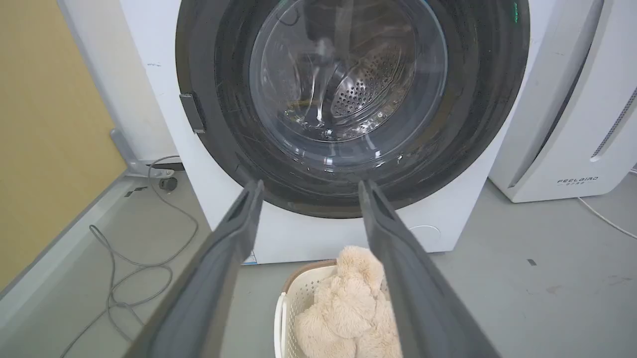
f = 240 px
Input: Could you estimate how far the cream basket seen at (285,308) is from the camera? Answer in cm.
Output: About 44.3 cm.
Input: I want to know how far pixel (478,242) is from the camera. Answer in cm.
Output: About 69.3 cm.
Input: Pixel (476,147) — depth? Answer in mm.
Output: About 390 mm.
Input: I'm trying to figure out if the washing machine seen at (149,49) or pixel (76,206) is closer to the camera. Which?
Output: The washing machine seen at (149,49).
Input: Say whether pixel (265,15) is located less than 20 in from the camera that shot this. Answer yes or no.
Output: Yes.
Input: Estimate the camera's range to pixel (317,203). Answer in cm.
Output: About 47.7 cm.
